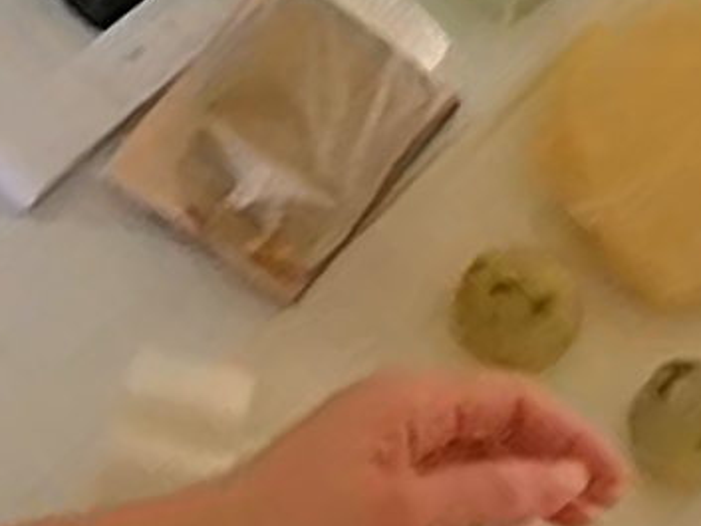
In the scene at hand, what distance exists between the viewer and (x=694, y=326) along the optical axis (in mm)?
608

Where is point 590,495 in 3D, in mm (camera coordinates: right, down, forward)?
(78, 75, 465)

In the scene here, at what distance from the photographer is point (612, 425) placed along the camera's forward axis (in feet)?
1.96

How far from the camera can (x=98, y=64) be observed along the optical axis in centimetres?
65.4

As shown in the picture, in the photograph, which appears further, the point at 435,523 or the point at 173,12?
the point at 173,12

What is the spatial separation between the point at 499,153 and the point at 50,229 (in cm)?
20.6

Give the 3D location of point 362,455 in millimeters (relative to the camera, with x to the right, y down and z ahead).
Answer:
(3, 57, 423)

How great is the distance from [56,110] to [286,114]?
0.15 metres

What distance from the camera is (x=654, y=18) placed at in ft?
2.19

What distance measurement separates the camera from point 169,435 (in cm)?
55.4

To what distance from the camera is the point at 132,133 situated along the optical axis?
64.0 cm

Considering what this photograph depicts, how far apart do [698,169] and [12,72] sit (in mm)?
312

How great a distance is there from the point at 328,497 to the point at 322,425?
2.3cm

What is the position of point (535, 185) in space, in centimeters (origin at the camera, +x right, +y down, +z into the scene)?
(8.1, -3.4, 62.9)

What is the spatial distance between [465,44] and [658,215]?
128 millimetres

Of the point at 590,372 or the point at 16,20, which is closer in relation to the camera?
the point at 590,372

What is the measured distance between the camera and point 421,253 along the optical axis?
0.64 meters

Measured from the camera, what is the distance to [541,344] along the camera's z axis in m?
0.59

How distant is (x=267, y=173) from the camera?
1.762ft

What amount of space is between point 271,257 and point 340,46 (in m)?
0.10

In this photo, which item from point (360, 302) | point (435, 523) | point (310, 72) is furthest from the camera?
point (360, 302)

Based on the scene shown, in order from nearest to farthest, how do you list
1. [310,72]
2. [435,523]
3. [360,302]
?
[435,523] < [310,72] < [360,302]

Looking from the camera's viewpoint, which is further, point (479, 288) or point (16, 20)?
point (16, 20)
